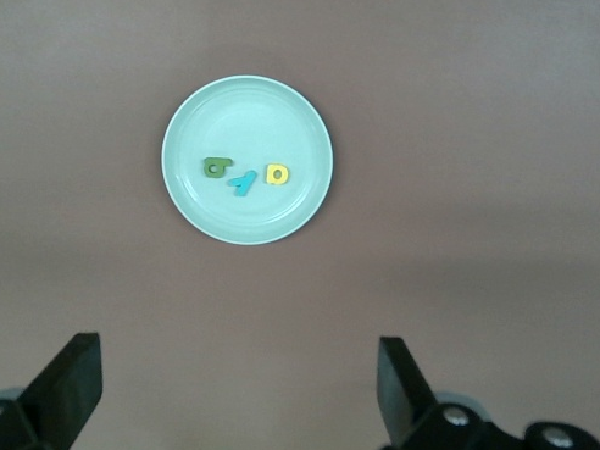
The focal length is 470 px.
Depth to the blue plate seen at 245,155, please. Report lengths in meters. 0.568 m or so.
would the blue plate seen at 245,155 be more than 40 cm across No.
